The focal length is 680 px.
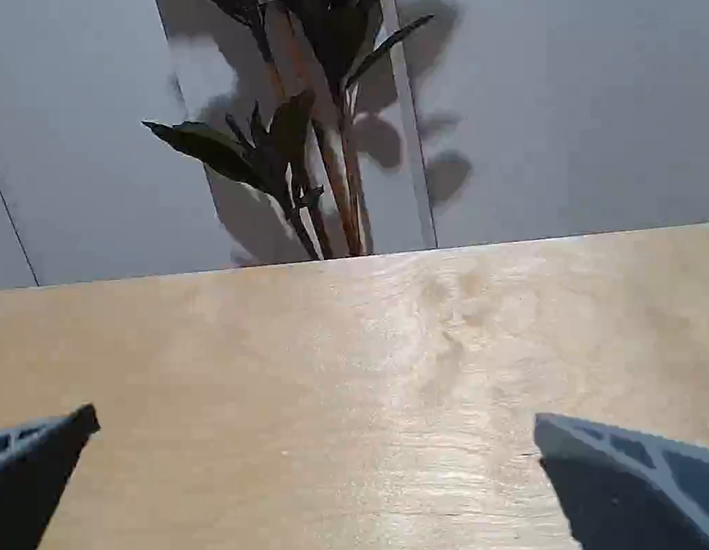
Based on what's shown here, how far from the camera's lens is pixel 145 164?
6.069ft

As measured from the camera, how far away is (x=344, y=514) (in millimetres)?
317

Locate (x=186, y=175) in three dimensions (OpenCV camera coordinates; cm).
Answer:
(-46.6, -27.5, 184.1)

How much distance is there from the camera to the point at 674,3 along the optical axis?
4.632ft

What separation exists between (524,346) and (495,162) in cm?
133.5

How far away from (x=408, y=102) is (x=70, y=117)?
0.980m

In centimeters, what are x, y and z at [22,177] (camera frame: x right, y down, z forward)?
(-101.1, -29.1, 195.6)

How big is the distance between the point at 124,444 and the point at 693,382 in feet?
1.051

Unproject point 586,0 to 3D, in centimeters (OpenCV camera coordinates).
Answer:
(52.1, -60.7, 144.9)

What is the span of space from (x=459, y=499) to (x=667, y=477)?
23.9 cm

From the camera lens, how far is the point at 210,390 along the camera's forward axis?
1.403ft

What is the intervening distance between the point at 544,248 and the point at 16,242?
78.47 inches

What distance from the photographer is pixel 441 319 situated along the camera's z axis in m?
0.445

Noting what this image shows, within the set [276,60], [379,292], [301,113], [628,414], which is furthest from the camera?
[276,60]

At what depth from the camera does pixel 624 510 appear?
0.298ft

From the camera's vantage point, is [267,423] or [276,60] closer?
[267,423]

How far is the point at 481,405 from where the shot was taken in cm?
36.6

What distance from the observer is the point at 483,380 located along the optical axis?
0.382m

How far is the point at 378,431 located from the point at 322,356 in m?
0.086

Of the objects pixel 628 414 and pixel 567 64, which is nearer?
pixel 628 414

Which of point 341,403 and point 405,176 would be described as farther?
point 405,176

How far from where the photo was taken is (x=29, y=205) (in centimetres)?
200.1

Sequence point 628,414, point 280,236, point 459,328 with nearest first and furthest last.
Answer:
point 628,414 < point 459,328 < point 280,236
